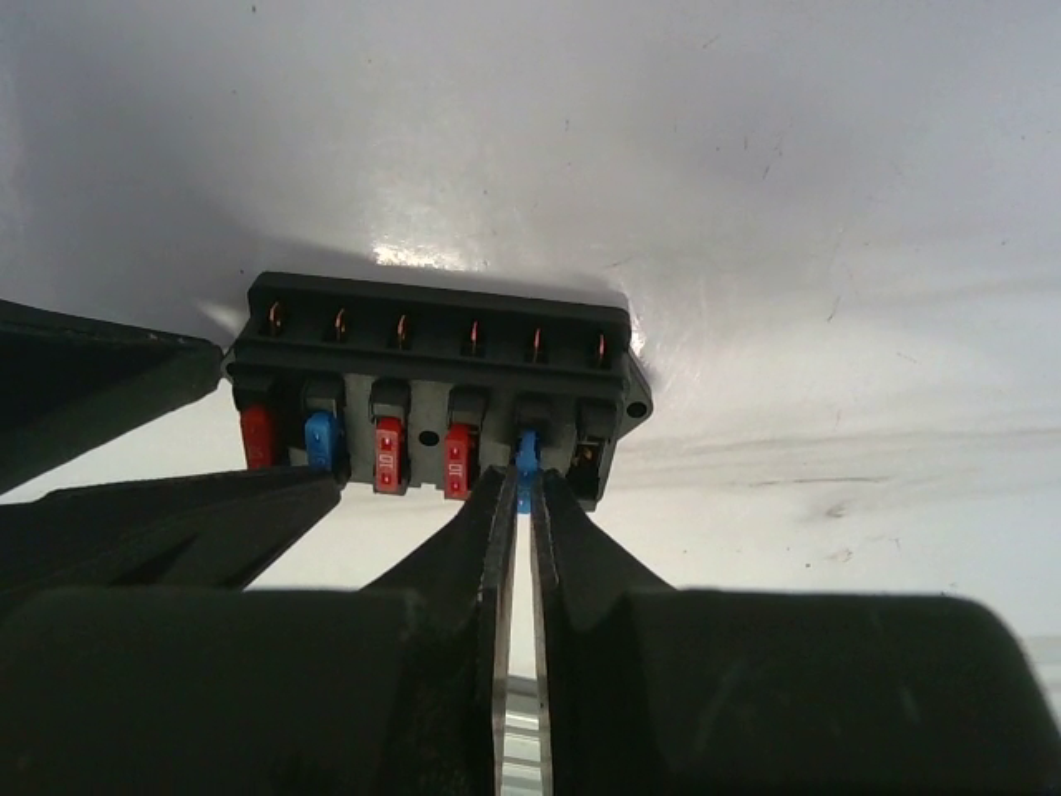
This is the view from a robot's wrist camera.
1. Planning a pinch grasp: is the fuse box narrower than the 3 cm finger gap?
no
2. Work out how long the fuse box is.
10.6 cm
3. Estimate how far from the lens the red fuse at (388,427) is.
14.8 cm
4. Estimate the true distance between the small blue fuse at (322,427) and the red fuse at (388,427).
1.5 cm
